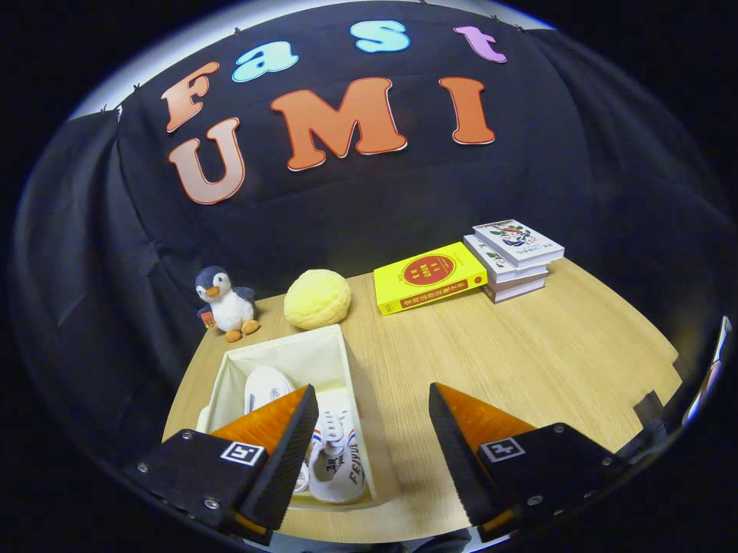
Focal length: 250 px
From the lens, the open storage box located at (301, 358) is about 13.2 in away.
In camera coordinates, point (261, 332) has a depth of 23.5 in.
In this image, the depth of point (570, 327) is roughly 14.7 in.
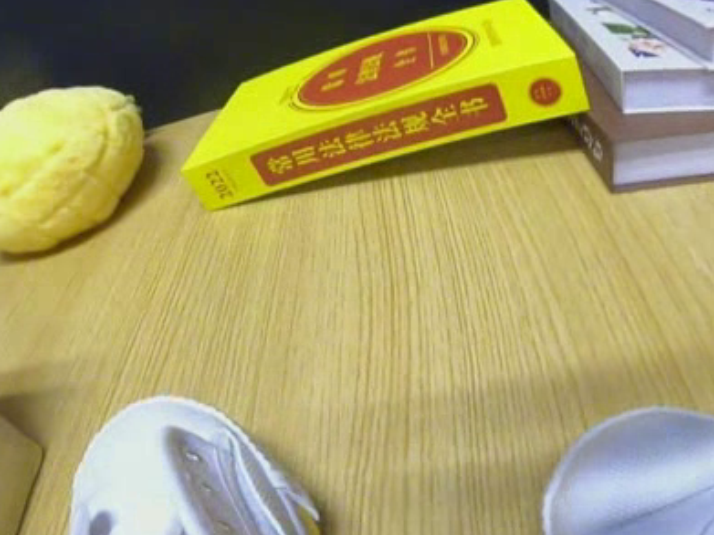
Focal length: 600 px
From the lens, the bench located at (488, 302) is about 10.4 in away.
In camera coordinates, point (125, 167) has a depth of 17.0 in.
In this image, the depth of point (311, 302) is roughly 11.8 in.
